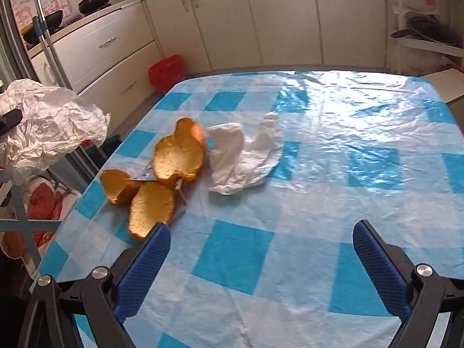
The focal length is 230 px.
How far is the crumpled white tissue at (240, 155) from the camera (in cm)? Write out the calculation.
Real span ≈ 8.2 cm
Opposite edges: (209, 163), (282, 145)
Apparent span = √((282 - 209)² + (163 - 145)²) = 75 px
Depth = focal length × real span / apparent span = 230 × 8.2 / 75 = 25.1 cm
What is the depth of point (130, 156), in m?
0.299
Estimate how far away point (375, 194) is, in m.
0.186
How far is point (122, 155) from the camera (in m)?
0.305
